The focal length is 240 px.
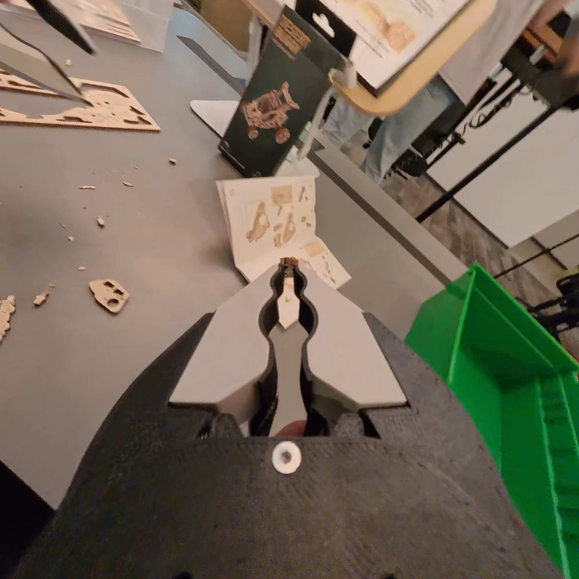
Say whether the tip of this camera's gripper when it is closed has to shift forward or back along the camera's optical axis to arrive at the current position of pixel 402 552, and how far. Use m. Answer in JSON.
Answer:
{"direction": "back", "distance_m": 0.114}

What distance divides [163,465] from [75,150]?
340 millimetres

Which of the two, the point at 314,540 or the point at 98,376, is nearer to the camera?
the point at 314,540

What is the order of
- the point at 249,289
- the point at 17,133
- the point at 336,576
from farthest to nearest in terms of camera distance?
the point at 17,133, the point at 249,289, the point at 336,576

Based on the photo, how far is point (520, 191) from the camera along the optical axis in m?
3.436

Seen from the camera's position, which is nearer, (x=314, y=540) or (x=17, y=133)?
(x=314, y=540)

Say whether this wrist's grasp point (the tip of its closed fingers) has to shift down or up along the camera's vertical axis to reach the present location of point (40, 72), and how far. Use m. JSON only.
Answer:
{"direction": "up", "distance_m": 0.122}

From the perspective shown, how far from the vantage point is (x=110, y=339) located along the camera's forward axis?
0.184 meters

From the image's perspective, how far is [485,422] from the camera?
1.120ft

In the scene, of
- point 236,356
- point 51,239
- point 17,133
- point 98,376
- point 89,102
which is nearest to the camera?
point 236,356

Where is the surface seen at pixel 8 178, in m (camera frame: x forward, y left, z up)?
(0.209, 0.242, 0.095)

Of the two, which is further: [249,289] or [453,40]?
[453,40]

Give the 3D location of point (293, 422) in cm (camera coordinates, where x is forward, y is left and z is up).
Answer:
(21.4, -0.4, -11.7)

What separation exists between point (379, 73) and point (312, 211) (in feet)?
0.604

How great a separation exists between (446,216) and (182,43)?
12.411 ft

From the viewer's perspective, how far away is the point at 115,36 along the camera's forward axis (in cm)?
40.0

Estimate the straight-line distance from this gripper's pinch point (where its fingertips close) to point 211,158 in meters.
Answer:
0.300

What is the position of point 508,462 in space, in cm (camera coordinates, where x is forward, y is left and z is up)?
(30.5, -27.5, -21.7)

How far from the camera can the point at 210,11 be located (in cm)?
258.3

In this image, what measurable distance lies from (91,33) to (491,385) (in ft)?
2.786

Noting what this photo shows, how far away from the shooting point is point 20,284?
17.5 centimetres

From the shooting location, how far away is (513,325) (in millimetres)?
377

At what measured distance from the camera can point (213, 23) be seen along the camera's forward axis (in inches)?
103.32

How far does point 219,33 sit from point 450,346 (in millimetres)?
3844

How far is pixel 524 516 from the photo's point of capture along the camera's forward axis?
25.4 centimetres

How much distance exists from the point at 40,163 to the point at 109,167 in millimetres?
55

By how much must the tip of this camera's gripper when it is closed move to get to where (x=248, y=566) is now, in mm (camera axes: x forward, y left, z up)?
(-115, 7, -57)
